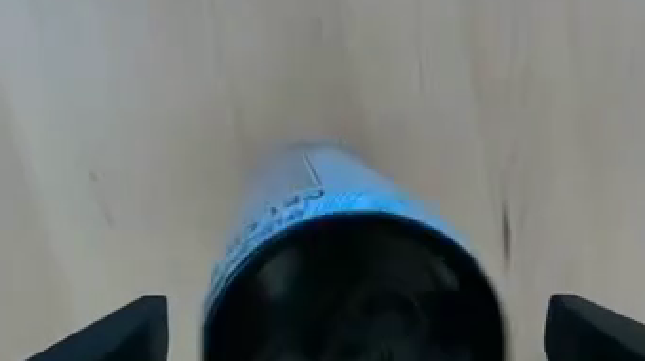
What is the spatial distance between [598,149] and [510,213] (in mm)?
45

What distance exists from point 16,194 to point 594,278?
25.0 cm

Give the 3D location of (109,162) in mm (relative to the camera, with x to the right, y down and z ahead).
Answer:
(-87, -7, 248)

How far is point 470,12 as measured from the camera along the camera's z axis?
10.01 inches

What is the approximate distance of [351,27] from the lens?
25.0 centimetres

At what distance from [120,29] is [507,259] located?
0.613 feet

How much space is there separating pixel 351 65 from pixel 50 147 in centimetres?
12.6

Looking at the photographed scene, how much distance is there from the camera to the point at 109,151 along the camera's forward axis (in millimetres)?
247

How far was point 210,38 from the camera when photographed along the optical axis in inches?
9.68

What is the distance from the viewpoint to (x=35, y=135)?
0.244 metres

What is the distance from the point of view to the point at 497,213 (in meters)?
0.266

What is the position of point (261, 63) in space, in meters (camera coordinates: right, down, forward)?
(-0.025, -0.047, 0.249)

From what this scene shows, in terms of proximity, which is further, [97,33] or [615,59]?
[615,59]

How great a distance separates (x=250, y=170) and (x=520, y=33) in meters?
0.123

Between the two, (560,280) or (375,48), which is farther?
(560,280)

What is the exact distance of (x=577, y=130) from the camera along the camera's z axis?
0.867ft

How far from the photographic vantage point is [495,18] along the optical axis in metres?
0.255

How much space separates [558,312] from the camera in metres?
0.103

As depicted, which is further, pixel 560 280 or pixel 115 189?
pixel 560 280

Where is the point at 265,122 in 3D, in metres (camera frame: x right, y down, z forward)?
(-0.023, -0.023, 0.252)

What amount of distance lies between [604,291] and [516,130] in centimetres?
8.4
